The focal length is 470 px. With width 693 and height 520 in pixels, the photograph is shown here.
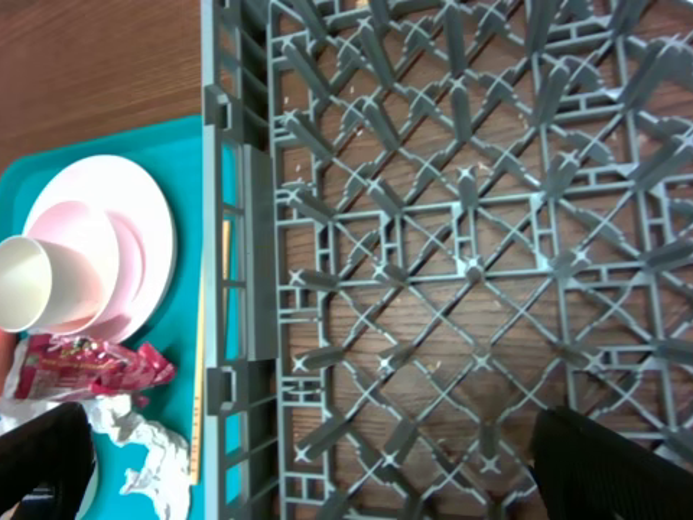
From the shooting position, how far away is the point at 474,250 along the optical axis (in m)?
0.334

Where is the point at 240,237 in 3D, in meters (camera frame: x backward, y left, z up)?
(-0.331, 0.076, 0.016)

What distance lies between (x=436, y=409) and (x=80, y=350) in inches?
11.94

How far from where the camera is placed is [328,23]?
1.258 feet

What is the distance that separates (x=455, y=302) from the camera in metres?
0.343

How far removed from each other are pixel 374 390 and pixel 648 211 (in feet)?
0.706

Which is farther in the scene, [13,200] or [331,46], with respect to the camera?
[13,200]

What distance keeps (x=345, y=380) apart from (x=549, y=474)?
27.4 centimetres

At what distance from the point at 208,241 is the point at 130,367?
0.518 ft

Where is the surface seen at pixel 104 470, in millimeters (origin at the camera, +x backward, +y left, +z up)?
(-411, 221, -192)

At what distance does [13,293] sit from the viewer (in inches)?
14.14

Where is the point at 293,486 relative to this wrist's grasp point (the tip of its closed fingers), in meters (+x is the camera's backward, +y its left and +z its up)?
(-0.258, 0.033, -0.137)

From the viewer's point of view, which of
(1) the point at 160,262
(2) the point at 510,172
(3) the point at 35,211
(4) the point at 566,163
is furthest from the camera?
(3) the point at 35,211

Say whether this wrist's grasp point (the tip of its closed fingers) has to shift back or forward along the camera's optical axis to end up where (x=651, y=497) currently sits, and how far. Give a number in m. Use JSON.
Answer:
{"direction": "back", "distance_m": 0.028}

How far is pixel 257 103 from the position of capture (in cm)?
38.3

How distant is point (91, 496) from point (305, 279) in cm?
31.4

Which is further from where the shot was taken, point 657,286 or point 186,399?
point 186,399

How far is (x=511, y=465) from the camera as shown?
0.314m

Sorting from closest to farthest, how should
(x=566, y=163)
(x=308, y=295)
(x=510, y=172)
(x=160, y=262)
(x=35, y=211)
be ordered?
(x=566, y=163)
(x=510, y=172)
(x=308, y=295)
(x=160, y=262)
(x=35, y=211)

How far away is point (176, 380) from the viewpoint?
1.323 ft

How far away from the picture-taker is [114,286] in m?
0.372

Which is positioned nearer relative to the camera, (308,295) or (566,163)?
(566,163)

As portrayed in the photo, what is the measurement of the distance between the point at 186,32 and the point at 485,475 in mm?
465

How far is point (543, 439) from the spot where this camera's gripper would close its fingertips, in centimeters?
4.6

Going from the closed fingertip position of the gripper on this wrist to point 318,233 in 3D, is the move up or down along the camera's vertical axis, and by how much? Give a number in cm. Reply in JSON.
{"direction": "up", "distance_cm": 5.5}

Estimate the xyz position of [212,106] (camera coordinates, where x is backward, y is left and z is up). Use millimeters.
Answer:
(-316, 92, 106)

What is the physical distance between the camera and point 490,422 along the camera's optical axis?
322mm
